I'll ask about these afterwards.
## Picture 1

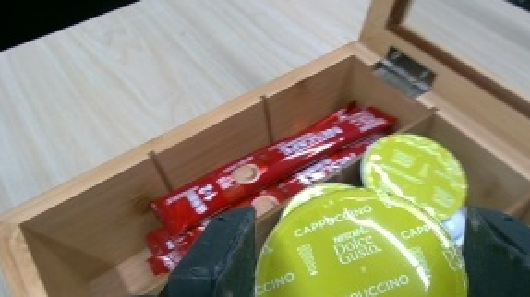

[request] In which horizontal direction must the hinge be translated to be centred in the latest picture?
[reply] Left
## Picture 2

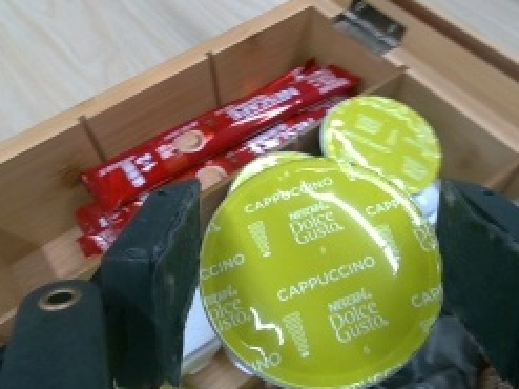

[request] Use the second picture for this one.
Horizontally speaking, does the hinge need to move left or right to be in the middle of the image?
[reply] Left
